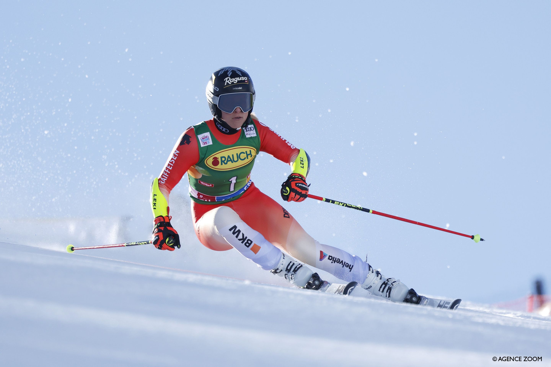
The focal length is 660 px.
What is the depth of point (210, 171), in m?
3.32
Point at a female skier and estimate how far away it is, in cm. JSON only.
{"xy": [243, 201], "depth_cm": 345.6}
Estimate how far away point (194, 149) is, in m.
3.24
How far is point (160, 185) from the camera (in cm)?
320.4
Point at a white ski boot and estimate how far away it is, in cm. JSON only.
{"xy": [385, 286], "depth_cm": 327.5}
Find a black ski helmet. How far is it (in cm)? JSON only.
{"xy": [230, 87], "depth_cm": 324.0}
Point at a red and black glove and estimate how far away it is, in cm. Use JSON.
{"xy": [165, 234], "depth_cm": 304.8}
